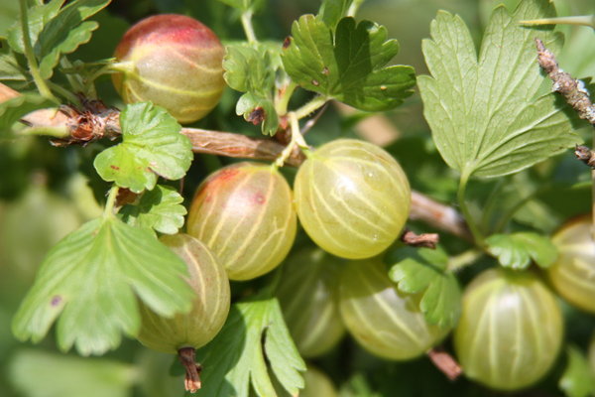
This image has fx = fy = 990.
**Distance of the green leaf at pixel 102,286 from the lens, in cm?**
14.4 centimetres.

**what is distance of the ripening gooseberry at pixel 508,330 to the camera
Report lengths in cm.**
18.1 centimetres.

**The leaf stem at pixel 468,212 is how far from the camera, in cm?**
17.8 centimetres.

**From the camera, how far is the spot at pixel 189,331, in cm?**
15.1 centimetres.

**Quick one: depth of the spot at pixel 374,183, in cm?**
15.9 centimetres.

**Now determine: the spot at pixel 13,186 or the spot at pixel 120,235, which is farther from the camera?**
The spot at pixel 13,186.

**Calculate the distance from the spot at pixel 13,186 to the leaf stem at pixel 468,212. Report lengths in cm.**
11.5 centimetres.

